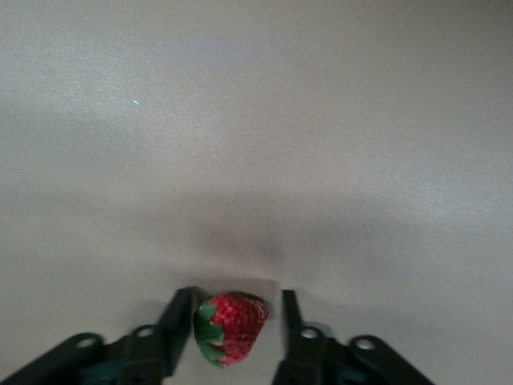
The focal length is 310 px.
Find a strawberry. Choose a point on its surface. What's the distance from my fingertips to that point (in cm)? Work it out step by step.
Where the fingertips would meet: at (238, 306), depth ≈ 16.4 cm
Strawberry: at (228, 321), depth ≈ 13.6 cm
Ahead = object depth − fingertip depth = 13.6 − 16.4 = -2.8 cm
Right of the fingertips ≈ -0.2 cm
Down from the fingertips ≈ -0.4 cm
Distance = √(ahead² + right² + down²) = √((-2.8)² + (-0.2)² + (-0.4)²) = 2.8 cm
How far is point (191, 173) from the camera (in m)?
0.154
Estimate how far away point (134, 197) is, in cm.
15.3
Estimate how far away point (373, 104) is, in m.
0.159
